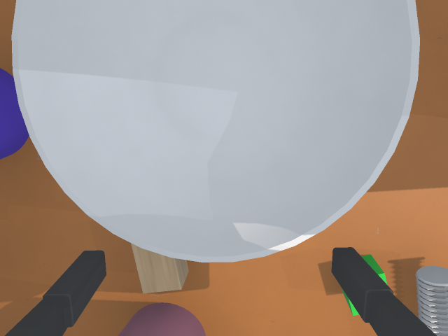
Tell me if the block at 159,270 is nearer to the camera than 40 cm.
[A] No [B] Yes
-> B
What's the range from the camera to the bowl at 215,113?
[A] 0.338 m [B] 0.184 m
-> B
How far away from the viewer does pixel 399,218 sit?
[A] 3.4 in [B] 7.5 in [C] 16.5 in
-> B
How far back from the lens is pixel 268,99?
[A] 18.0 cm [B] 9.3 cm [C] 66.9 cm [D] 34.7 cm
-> A
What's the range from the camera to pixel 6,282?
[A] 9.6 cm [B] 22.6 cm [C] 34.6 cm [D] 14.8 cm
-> B
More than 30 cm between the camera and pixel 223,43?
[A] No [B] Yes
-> A
